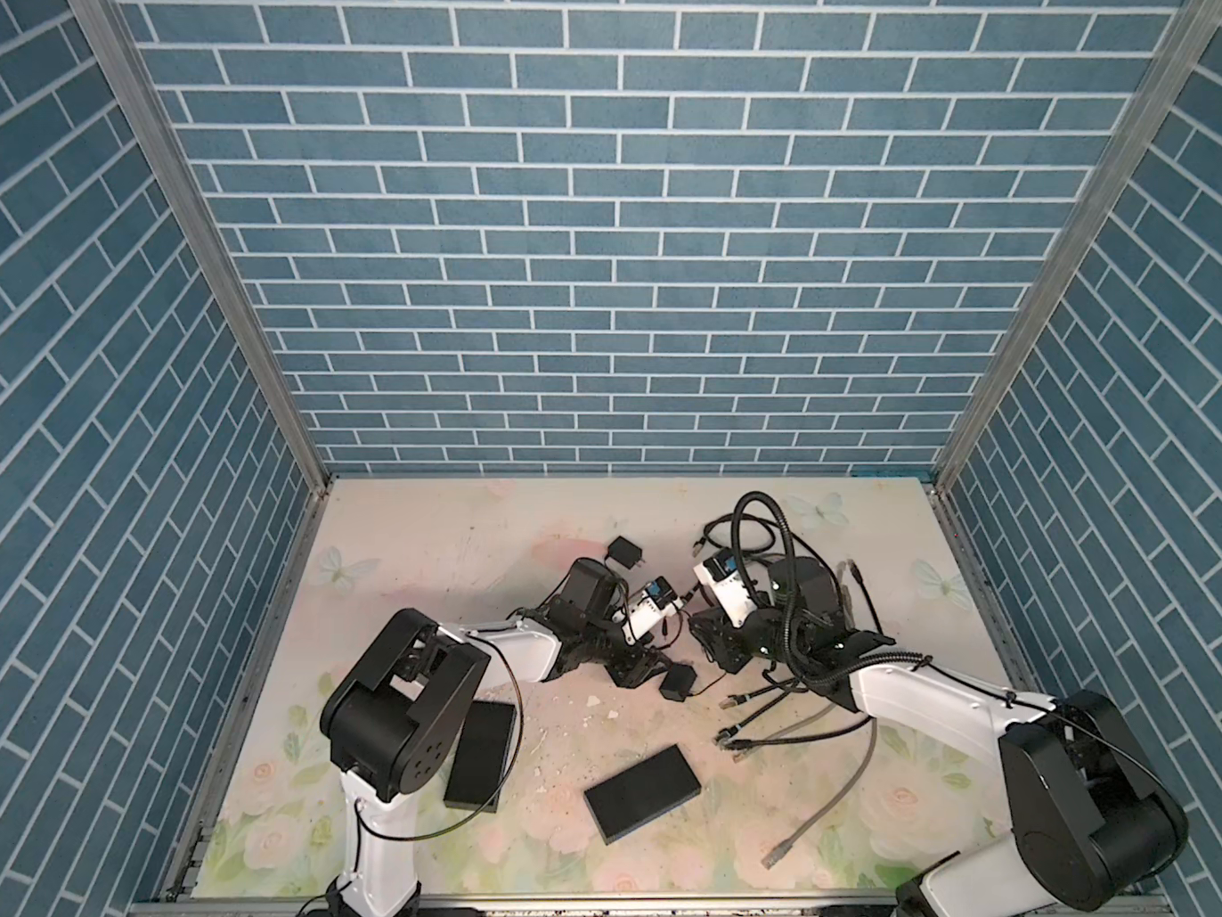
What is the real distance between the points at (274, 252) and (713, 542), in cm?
80.1
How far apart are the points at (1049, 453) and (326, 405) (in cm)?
117.8
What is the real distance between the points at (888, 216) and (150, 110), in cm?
94.5
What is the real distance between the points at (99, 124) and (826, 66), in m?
0.836
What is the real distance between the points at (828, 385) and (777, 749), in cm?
61.3
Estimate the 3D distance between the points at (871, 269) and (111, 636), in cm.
110.1
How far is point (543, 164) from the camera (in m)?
0.854
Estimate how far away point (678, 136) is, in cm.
82.4
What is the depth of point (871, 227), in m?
0.917
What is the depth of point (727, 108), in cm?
80.1
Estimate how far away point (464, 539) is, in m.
1.152
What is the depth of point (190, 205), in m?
0.863
